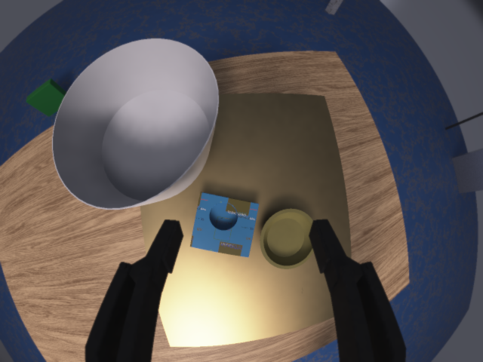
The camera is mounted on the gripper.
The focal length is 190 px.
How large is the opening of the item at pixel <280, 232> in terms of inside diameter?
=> 7 cm
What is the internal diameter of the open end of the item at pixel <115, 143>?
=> 20 cm
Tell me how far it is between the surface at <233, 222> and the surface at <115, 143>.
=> 21 cm
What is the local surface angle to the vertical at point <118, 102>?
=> 7°
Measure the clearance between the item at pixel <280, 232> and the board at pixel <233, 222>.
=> 1 cm
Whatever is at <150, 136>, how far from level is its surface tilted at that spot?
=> 0°
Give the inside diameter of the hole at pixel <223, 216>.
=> 4 cm
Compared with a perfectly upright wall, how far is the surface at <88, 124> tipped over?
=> 6°
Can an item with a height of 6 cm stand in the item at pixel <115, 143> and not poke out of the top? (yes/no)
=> yes
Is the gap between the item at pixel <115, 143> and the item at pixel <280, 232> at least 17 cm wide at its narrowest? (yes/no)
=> no
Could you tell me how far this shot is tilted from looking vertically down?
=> 10°
